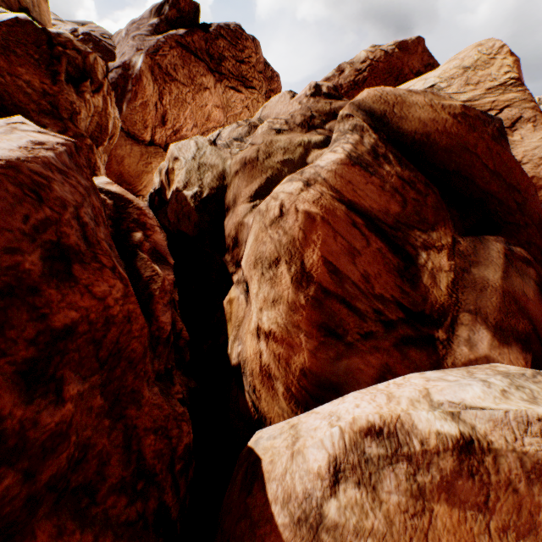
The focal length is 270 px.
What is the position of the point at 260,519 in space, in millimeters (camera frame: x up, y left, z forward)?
(-2589, 110, 2822)

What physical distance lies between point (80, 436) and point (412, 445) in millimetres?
3414

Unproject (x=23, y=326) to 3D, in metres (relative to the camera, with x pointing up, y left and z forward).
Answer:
(-0.45, 2.01, 2.20)

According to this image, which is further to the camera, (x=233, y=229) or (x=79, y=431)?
(x=233, y=229)

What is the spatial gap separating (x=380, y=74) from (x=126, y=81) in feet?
147

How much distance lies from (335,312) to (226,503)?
3.34m

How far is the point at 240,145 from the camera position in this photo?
1241 cm

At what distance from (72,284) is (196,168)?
27.6 ft

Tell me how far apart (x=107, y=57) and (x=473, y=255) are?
112ft

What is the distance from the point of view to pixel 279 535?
2.72m

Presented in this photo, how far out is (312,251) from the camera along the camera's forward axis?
16.9 feet

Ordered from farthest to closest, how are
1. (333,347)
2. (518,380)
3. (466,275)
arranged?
(466,275) → (333,347) → (518,380)

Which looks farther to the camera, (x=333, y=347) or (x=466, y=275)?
(x=466, y=275)

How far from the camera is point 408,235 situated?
6.70 m

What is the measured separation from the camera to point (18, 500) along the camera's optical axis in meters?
2.14

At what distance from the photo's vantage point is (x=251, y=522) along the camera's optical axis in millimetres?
2861

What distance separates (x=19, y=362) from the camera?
2.14 metres

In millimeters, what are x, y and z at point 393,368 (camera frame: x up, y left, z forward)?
(-1919, -2401, 5316)

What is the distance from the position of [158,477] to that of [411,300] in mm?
5750

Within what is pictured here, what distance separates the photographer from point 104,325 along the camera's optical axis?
305cm

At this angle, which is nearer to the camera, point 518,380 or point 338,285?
point 518,380

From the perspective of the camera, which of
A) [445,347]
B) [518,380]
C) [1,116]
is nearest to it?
[518,380]

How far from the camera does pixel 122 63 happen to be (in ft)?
77.3
